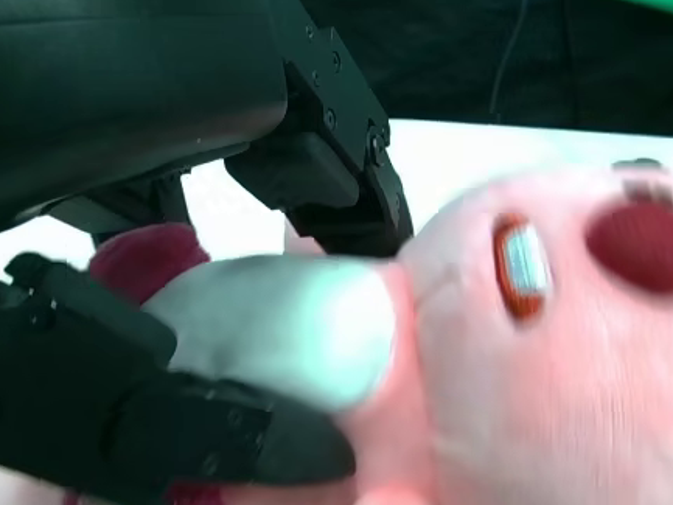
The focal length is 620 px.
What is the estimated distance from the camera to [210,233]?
37.6cm

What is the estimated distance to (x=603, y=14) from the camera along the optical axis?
2.589ft

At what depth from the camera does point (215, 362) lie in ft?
0.374

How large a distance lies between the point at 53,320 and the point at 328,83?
0.074m

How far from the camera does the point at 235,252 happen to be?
0.366 meters

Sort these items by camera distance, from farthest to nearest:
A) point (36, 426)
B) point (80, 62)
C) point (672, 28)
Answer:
point (672, 28), point (36, 426), point (80, 62)

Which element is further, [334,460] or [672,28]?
[672,28]

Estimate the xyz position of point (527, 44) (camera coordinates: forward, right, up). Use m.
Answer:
(0.803, 0.239, 0.261)

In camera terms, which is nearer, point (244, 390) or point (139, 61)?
point (139, 61)

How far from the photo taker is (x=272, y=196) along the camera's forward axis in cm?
14.4

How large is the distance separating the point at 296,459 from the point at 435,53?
788 millimetres

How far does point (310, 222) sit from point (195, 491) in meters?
0.071

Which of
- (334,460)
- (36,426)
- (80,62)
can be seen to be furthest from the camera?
(334,460)

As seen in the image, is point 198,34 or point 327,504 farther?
point 327,504

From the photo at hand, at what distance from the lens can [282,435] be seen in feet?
0.347

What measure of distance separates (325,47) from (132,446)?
0.086m

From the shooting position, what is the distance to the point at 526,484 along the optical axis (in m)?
0.100

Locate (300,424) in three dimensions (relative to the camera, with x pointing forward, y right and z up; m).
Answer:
(0.108, -0.006, -0.031)

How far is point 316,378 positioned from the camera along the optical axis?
0.110 m

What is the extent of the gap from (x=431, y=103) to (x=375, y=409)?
31.20 inches

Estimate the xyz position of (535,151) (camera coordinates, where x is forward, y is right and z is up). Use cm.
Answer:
(53.9, 16.8, 8.5)

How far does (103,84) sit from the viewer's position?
0.206 feet

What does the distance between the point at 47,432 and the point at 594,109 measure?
90.1 cm
